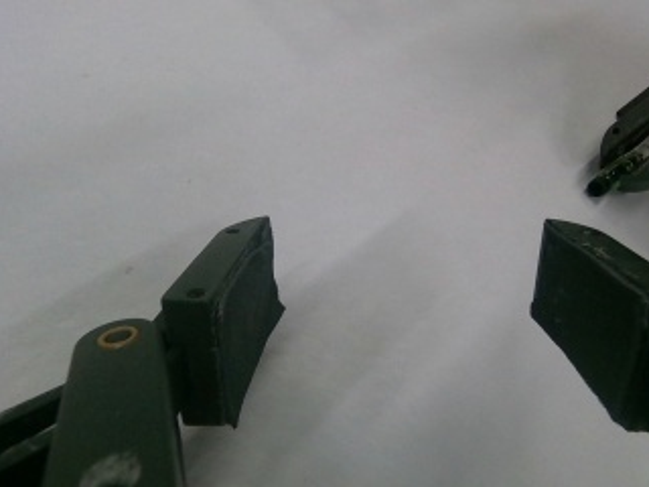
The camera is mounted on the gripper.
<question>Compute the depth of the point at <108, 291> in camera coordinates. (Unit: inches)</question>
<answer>4.4 inches or so.</answer>
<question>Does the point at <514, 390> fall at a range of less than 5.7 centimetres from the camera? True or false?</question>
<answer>False</answer>
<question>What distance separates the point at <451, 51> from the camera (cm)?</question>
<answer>Estimated at 20.2 centimetres.</answer>
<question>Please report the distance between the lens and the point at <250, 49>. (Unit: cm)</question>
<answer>16.6 centimetres from the camera.</answer>
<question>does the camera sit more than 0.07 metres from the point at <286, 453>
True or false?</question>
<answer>True</answer>
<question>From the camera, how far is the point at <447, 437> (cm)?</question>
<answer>Approximately 11.7 centimetres.</answer>
